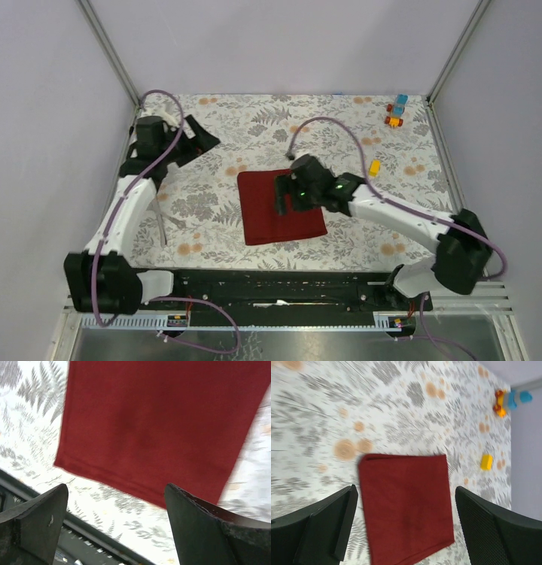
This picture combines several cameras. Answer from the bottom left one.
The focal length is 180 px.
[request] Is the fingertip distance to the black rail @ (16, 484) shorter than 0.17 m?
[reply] no
